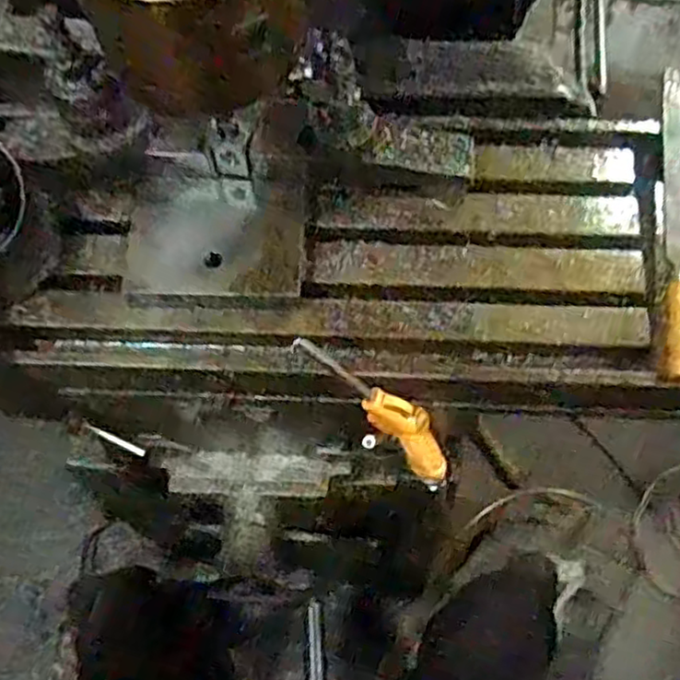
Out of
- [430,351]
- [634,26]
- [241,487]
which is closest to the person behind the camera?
[430,351]

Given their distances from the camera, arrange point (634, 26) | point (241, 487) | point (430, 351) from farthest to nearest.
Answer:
point (634, 26)
point (241, 487)
point (430, 351)

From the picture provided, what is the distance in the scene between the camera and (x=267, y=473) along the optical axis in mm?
642

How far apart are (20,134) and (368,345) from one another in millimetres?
319

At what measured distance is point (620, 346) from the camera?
0.498 metres

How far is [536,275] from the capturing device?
532 mm

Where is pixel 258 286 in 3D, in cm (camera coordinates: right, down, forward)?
(-6.0, -3.7, 52.5)

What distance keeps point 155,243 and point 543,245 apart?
0.954 ft

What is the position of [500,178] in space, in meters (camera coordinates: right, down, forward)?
(0.128, -0.124, 0.574)

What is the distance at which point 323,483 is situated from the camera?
0.639 metres

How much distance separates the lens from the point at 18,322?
529 mm

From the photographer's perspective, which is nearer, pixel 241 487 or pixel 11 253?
pixel 11 253

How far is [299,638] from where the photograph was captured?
24.56 inches

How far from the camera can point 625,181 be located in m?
0.570

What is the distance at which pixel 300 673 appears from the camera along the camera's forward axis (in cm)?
61.3

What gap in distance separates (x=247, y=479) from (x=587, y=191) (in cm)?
38.2

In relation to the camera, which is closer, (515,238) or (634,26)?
(515,238)

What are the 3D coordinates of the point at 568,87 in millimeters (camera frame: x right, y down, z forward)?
(186, -200, 602)

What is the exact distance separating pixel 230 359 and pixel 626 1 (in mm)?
1567

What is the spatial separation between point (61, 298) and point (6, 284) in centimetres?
4.1

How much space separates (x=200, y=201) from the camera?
0.540 m

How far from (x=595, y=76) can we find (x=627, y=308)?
261 millimetres
